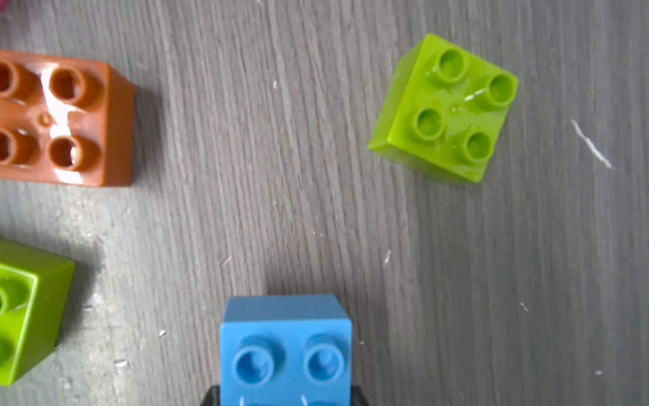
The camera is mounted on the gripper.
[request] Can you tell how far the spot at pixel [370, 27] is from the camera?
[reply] ~115 millimeters.
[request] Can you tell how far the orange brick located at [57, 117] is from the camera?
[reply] ~81 millimeters.
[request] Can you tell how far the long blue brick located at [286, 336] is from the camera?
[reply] ~72 millimeters.
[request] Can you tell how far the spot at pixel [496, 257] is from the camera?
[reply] ~126 millimeters.
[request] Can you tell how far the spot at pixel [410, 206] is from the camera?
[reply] ~120 millimeters.
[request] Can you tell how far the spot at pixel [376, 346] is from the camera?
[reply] ~119 millimeters.
